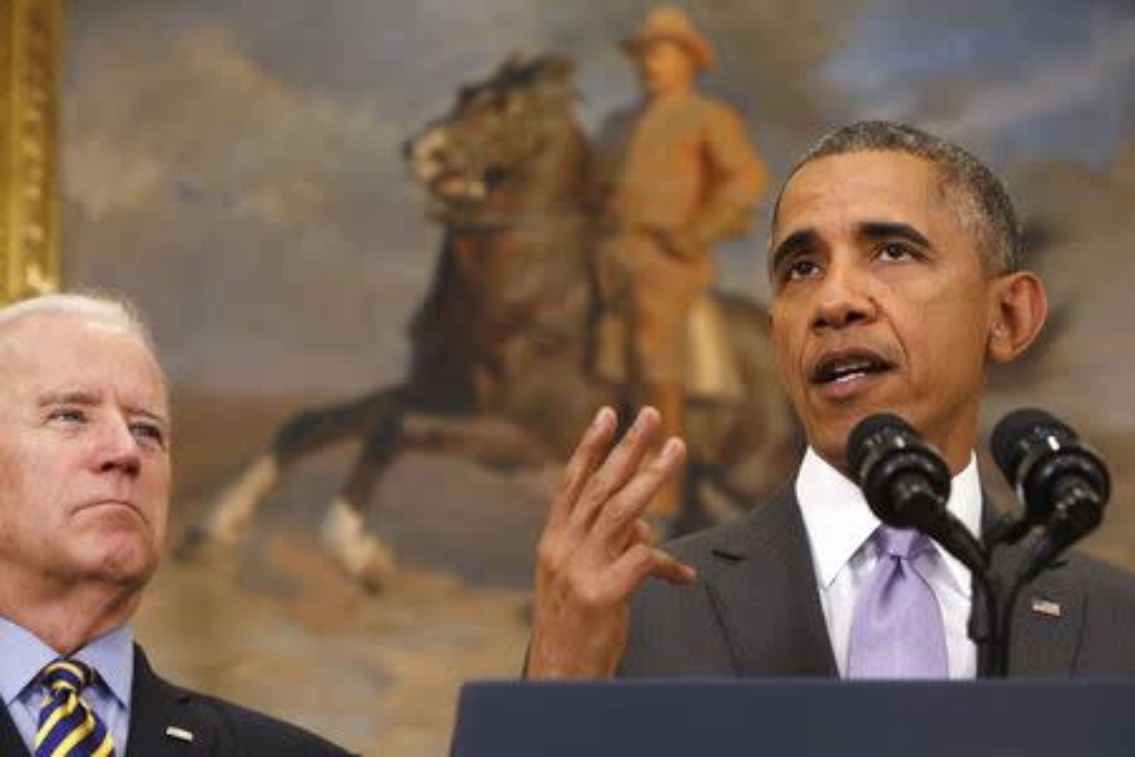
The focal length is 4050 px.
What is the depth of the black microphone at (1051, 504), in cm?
441.0
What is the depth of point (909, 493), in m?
4.387
